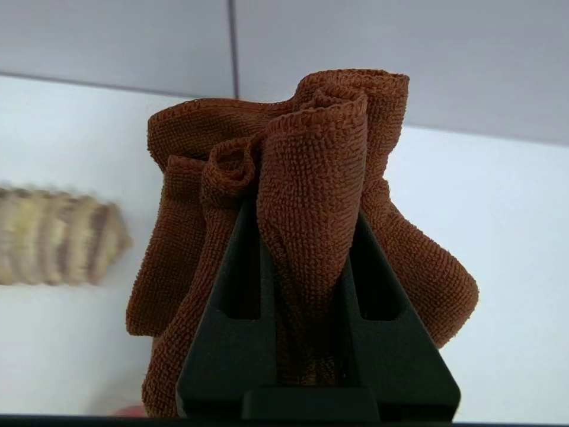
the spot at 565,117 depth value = 31.4 cm
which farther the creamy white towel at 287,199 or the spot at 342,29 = not in this picture
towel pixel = 317,172
